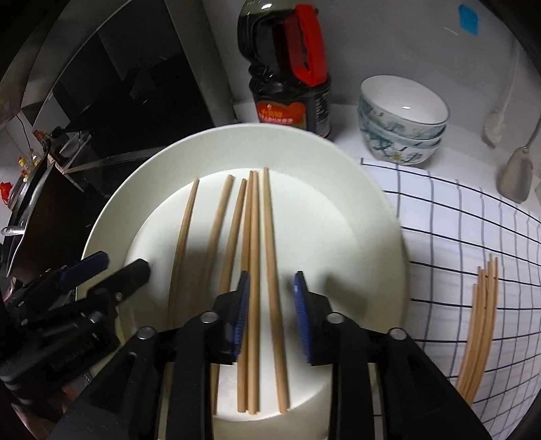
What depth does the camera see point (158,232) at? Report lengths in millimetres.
219 mm
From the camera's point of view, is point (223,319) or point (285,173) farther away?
point (285,173)
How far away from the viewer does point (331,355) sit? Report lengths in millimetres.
68 mm
